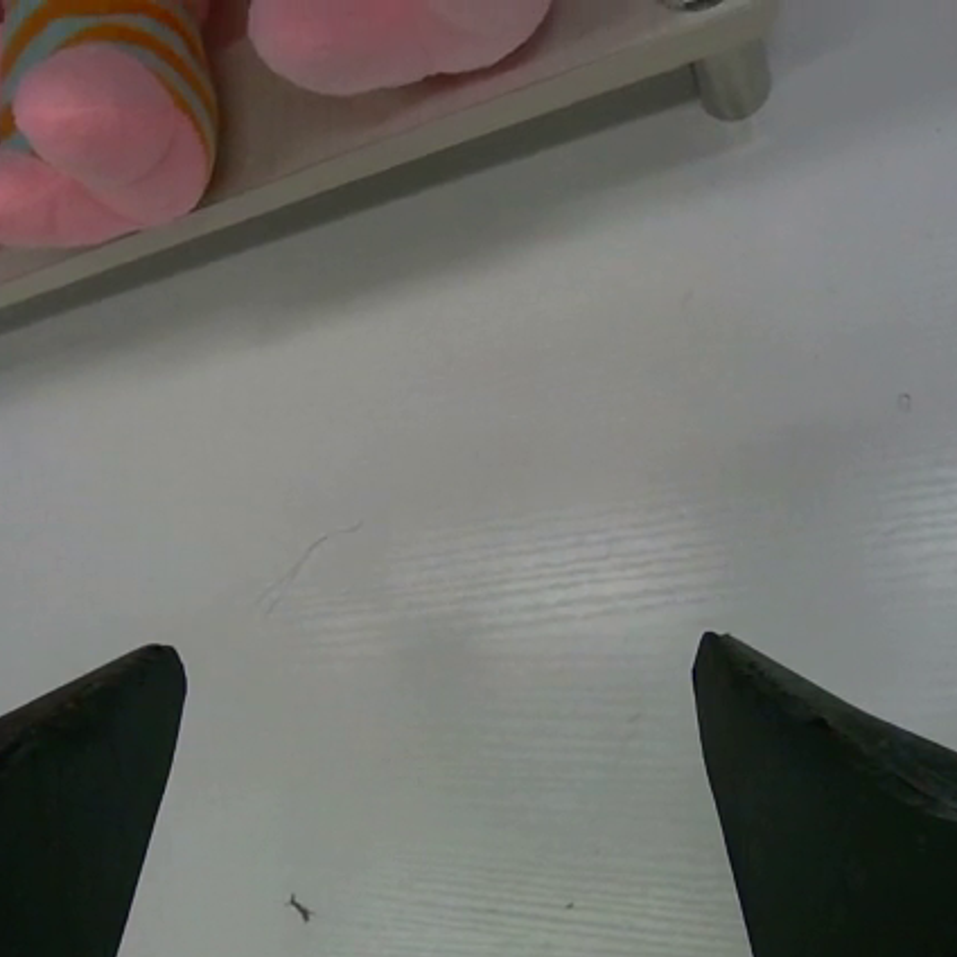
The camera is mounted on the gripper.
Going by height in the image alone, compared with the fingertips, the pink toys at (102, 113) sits higher.
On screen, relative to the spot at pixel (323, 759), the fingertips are higher.
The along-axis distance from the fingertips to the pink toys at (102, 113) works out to 18.6 cm.
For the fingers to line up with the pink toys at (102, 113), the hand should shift 10.2 cm left.
